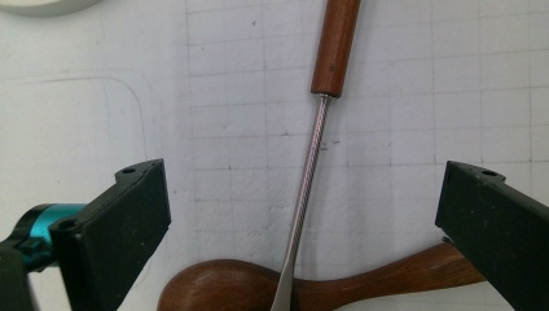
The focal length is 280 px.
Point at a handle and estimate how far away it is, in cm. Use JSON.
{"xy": [325, 80], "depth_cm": 14.8}
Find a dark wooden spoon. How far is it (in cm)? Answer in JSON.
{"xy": [223, 285], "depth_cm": 16.5}
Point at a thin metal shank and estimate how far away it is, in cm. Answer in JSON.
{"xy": [282, 298], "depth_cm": 15.8}
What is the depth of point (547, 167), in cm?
14.9
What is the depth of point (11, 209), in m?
0.199
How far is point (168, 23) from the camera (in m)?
0.175
